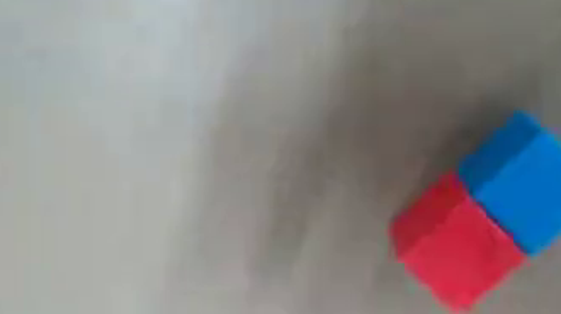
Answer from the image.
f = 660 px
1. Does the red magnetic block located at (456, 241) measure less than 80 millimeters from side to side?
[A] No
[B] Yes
B
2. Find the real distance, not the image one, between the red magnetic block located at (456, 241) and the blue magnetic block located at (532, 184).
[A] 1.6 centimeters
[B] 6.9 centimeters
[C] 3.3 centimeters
C
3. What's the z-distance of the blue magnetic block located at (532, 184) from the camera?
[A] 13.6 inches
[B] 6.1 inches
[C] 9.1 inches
C
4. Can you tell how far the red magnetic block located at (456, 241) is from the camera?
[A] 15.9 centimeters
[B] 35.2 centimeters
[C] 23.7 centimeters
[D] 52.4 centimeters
C
